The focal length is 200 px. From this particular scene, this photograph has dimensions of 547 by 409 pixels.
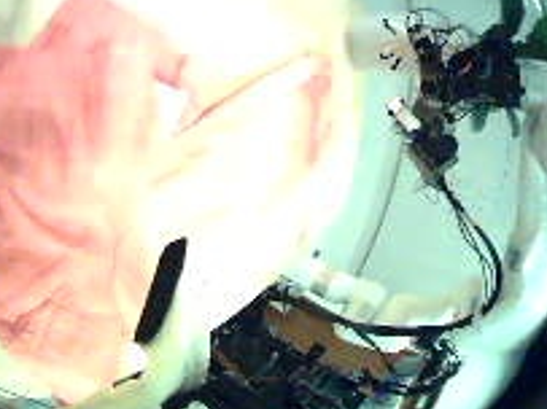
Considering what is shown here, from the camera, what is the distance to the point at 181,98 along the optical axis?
14.4 cm

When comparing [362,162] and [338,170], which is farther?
[362,162]

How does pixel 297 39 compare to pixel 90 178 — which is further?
pixel 297 39

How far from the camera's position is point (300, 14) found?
0.242 meters

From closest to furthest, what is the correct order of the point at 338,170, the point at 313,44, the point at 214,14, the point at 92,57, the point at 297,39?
the point at 92,57 < the point at 214,14 < the point at 297,39 < the point at 313,44 < the point at 338,170

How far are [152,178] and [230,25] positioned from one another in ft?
0.614

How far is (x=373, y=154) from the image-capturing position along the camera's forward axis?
3.747ft

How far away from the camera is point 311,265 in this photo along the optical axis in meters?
0.630

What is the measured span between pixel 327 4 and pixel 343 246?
4.983ft

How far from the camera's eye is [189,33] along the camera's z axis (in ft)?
0.441

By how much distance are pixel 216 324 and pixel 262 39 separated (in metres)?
0.541

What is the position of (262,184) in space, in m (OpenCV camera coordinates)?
(-0.016, -0.030, 0.314)

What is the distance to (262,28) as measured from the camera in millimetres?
198

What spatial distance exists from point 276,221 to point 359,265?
4.520 ft

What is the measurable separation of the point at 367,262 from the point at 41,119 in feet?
5.623

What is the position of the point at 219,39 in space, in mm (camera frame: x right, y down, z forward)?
(-50, -172, 161)

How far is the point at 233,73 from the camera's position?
19.4 centimetres

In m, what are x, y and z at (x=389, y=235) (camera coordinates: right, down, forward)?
(0.750, 0.233, 1.297)

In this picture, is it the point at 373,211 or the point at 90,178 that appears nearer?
the point at 90,178

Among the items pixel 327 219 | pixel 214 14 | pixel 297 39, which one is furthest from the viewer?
pixel 327 219

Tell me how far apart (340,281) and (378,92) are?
94.7cm

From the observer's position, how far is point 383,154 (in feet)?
3.627

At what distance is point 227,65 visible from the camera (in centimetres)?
18.3
